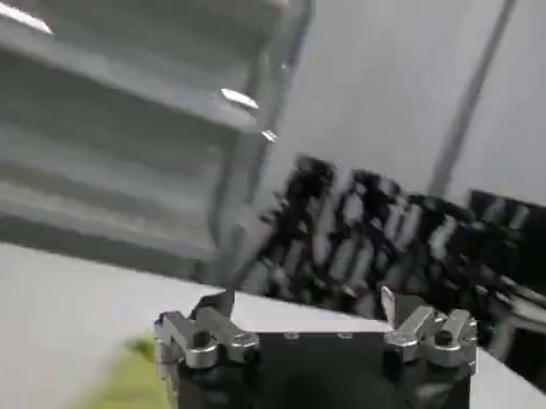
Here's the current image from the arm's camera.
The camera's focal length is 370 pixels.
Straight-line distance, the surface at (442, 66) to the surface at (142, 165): 146.2 centimetres.
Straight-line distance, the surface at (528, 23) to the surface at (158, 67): 186.5 centimetres.
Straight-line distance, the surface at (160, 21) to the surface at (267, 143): 70.3 centimetres.
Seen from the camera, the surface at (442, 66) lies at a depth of 175.7 centimetres.
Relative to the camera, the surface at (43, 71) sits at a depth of 116.1 centimetres.
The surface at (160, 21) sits 126.3 centimetres from the camera.
